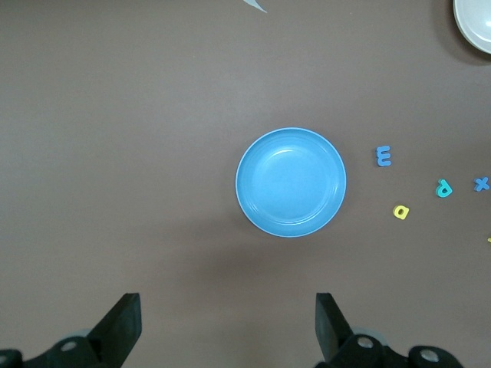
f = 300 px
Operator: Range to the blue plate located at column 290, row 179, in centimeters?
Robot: 54.6 centimeters.
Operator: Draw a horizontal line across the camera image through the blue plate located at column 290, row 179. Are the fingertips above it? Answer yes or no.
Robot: No.
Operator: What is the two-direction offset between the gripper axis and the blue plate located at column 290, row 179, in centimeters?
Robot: Right 8.7 centimeters; up 4.2 centimeters.
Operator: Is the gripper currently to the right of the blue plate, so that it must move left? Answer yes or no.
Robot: No.
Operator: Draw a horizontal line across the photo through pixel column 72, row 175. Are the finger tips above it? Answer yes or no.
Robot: No.
